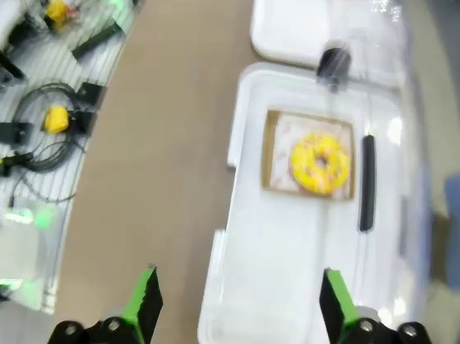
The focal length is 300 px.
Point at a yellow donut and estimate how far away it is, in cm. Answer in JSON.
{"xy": [318, 162], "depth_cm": 43.2}
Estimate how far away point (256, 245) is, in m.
0.423
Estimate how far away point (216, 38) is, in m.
0.515
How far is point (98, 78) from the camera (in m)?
0.667
